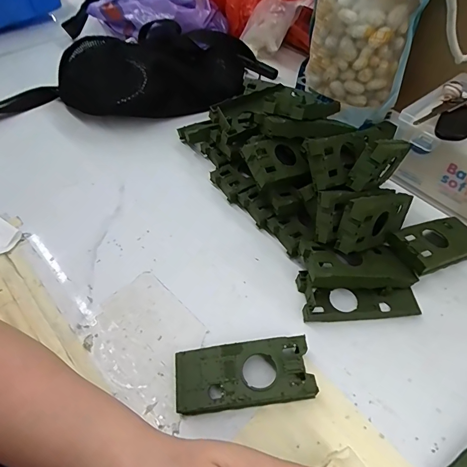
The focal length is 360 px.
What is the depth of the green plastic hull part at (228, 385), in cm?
28.2
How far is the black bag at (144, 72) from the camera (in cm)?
53.5
